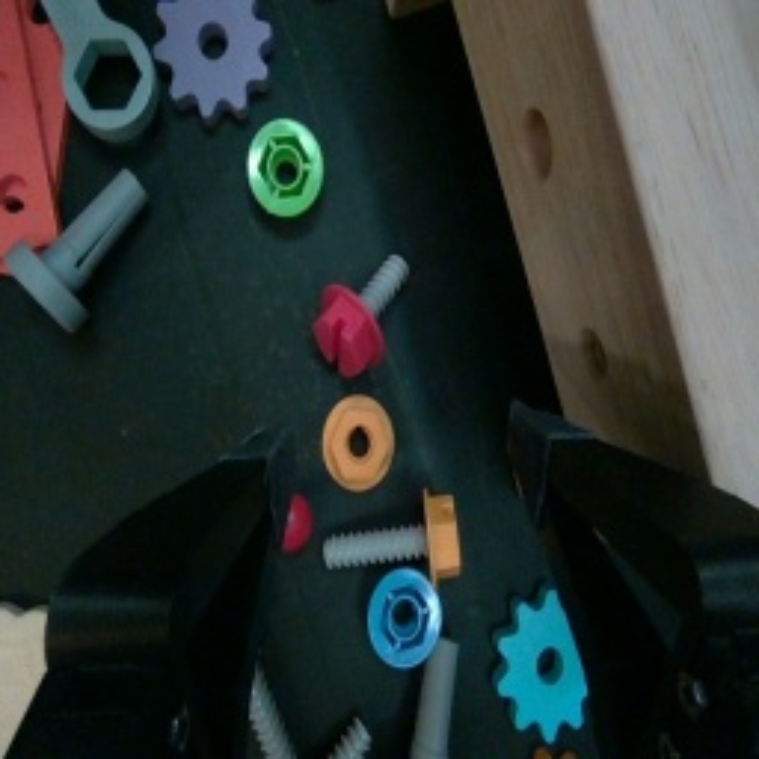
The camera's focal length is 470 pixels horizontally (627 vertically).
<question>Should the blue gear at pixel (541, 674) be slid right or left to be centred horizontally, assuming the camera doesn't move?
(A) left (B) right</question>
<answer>A</answer>
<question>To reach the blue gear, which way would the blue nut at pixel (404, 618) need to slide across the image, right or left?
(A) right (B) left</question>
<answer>A</answer>
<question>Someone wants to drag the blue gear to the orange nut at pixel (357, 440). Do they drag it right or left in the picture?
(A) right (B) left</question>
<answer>B</answer>
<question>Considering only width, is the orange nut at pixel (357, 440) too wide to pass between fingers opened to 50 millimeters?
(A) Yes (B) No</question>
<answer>B</answer>
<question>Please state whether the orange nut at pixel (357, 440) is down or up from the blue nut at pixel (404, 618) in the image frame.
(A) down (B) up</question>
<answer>B</answer>
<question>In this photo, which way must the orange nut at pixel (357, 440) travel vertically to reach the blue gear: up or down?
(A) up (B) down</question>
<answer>B</answer>
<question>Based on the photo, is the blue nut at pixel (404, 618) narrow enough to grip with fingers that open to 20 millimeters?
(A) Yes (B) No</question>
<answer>B</answer>
